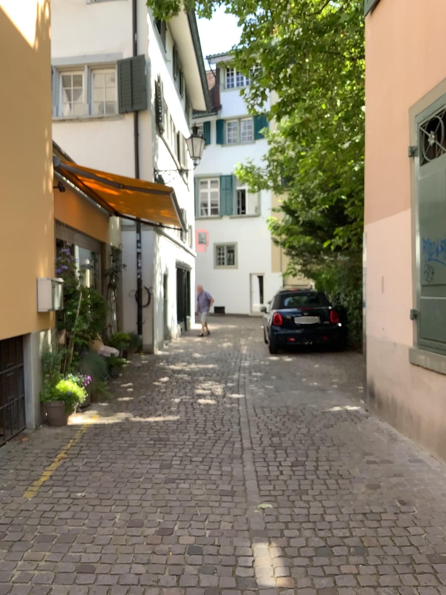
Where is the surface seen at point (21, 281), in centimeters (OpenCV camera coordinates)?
(-194, -14, 477)

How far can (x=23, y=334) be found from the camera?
489 cm

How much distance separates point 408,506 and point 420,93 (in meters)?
3.29

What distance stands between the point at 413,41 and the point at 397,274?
82.9 inches

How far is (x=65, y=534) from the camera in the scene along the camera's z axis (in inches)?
115

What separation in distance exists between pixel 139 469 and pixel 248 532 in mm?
1315

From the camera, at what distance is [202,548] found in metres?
2.80

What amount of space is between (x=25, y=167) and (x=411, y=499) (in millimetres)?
4426

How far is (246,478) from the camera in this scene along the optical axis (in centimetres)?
382

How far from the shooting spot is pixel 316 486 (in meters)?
3.65

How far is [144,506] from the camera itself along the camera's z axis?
332 cm

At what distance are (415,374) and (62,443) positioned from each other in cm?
333

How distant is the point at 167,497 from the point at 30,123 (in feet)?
12.5

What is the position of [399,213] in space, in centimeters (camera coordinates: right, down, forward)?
(170, -79, 484)

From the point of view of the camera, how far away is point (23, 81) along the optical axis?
4.83 meters

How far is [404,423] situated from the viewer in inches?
187

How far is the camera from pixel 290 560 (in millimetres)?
2672

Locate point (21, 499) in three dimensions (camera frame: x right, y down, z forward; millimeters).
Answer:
(-1377, 1383, 3391)
